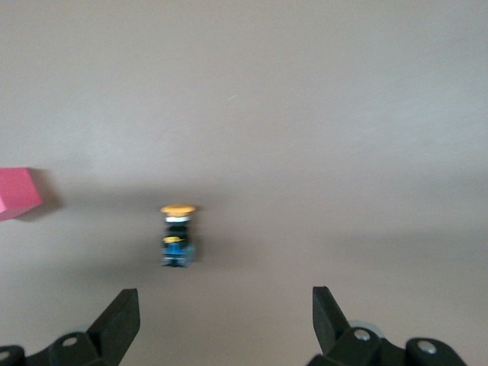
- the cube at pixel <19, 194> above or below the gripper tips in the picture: above
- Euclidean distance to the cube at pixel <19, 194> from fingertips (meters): 0.365
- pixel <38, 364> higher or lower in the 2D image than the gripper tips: lower
